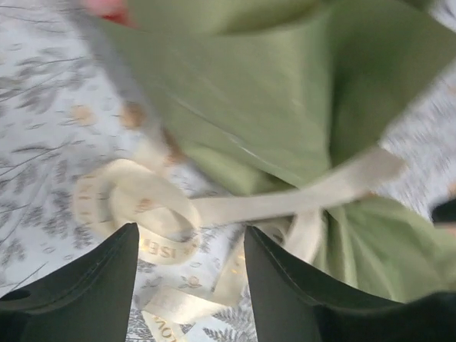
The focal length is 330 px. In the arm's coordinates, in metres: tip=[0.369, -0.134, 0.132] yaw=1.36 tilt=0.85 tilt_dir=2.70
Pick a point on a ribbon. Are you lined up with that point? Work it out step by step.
Ribbon: pixel (124, 194)
Where the gripper would land, going straight down: (156, 203)
Error right in the image: about -0.025 m
Error up in the image: about 0.008 m
Image right, in the arm's axes = (cos(yaw), sin(yaw)) = (cos(1.36), sin(1.36)) = (0.209, 0.978)
Image up, in the arm's axes = (-sin(yaw), cos(yaw)) = (-0.978, 0.209)
Move = error right * image right + error up * image up = -0.025 * (0.209, 0.978) + 0.008 * (-0.978, 0.209) = (-0.013, -0.023) m
Target = tip + move = (0.369, -0.134) + (-0.013, -0.023) = (0.356, -0.157) m
Distance to move = sqrt((-0.013)^2 + (-0.023)^2) = 0.026 m
Lined up (within 0.02 m)? 0.026 >= 0.02, so no
